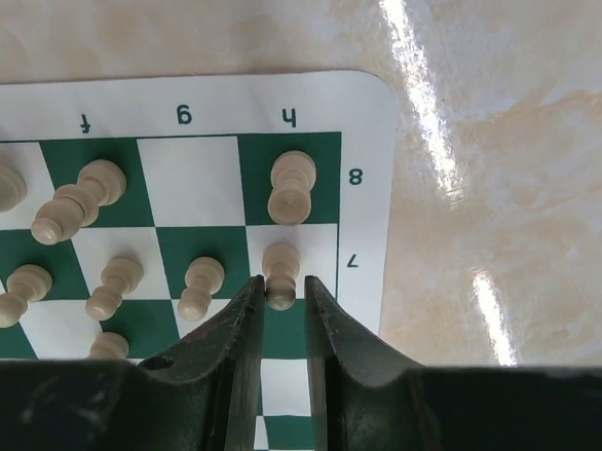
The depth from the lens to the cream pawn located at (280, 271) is 6.2 inches.
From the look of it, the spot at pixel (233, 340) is 3.4 inches from the camera.
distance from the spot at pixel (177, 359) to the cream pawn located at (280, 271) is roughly 3.4 inches
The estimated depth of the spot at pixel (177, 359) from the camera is 2.9 inches.
